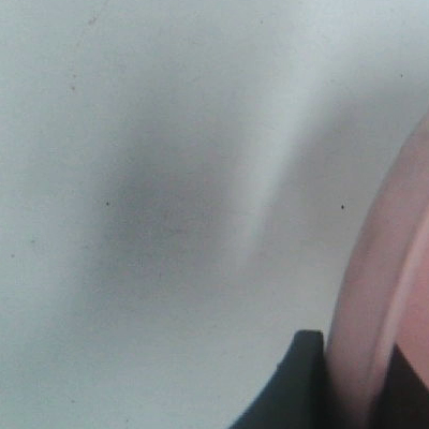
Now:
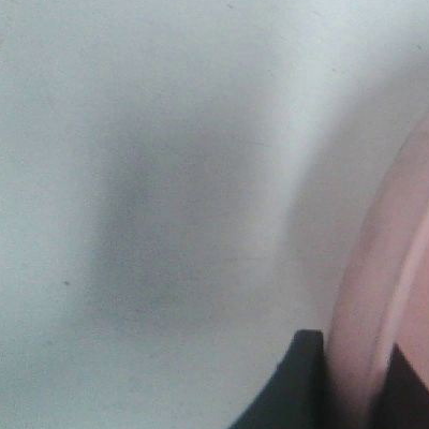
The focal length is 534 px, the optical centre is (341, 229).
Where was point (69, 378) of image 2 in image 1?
[106, 270]
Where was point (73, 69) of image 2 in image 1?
[146, 46]
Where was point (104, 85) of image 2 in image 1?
[165, 62]
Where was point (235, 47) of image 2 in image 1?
[261, 52]
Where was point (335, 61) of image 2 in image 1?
[334, 75]
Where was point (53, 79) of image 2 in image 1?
[131, 51]
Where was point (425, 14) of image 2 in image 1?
[407, 52]
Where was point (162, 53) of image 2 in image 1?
[209, 46]
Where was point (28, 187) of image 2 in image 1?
[102, 123]
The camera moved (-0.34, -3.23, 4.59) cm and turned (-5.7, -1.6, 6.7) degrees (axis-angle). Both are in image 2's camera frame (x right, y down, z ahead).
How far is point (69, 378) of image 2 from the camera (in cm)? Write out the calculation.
Match in image 1: (106, 270)
Lens distortion: small
Without the rotation = (106, 270) rotated by (5.7, 1.6, -6.7) degrees = (128, 243)
Shift in y = 243 - 378 = -135 px
Pixels from centre = 243 - 229 = 14 px
Depth = (focal length × move down - pixels from centre × move ahead) / shift = (534 × (-3.23) - 14 × 4.59) / (-135) = (-1724.82 - 64.26) / (-135) = -1789.08 / (-135) = 13.3 cm
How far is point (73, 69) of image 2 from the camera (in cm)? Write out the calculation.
Match in image 1: (146, 46)
Lens distortion: small
Without the rotation = (146, 46) rotated by (5.7, 1.6, -6.7) degrees = (132, 11)
Shift in x = 132 - 73 = 59 px
Pixels from centre = 132 - 341 = -209 px
Depth = (focal length × move right - pixels from centre × move ahead) / shift = (534 × (-0.34) - (-209) × 4.59) / 59 = (-181.56 - (-959.31)) / 59 = 777.75 / 59 = 13.2 cm
